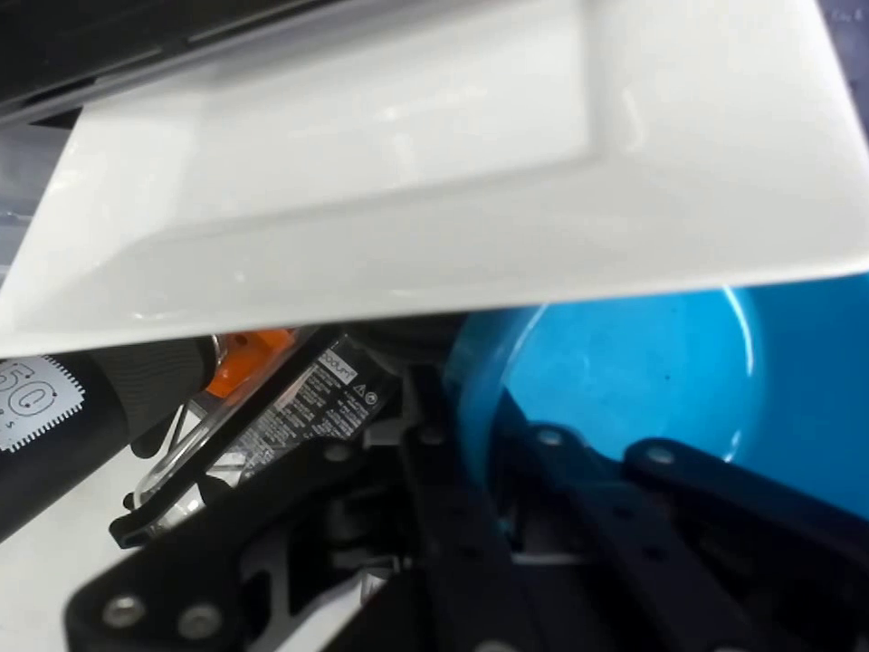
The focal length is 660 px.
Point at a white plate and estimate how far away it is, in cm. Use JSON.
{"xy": [432, 155], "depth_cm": 14.8}
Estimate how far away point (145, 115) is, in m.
0.20
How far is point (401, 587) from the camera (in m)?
0.09
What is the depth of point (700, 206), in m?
0.11
